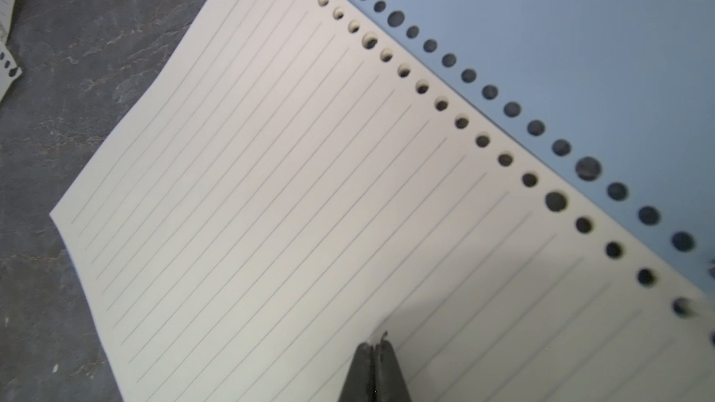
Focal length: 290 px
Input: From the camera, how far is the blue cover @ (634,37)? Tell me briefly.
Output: It's about 84 mm away.
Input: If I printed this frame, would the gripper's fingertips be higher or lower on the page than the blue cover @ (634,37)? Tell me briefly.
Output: The gripper's fingertips are lower in the frame.
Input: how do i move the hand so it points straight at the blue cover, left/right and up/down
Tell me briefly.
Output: About 75 mm to the right and 88 mm up.
